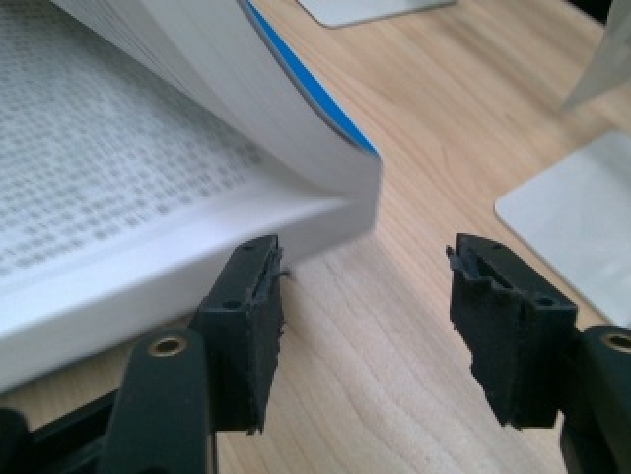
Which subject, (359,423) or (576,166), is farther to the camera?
(576,166)

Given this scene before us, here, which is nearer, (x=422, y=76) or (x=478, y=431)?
(x=478, y=431)

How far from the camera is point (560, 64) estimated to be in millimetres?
311

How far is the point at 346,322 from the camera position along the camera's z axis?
174mm

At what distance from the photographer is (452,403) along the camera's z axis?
6.34 inches

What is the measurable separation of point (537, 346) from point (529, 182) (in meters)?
0.19

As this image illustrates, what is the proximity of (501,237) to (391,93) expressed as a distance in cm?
11.3

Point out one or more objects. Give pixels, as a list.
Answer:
- open book (62,178)
- blue cover (308,83)

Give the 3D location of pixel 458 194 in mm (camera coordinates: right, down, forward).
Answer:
(75, -22, 223)

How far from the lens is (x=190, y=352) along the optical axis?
2.51 inches

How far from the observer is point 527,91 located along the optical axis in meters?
0.28

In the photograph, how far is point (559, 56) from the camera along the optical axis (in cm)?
31.7

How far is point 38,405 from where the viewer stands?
0.461ft

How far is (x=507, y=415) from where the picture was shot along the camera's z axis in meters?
0.07

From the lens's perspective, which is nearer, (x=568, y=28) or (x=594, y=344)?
(x=594, y=344)

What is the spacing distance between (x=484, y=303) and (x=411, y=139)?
0.17 m

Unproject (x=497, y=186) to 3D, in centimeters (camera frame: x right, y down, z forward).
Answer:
(10.0, -2.7, 23.0)

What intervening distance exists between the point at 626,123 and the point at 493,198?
140mm
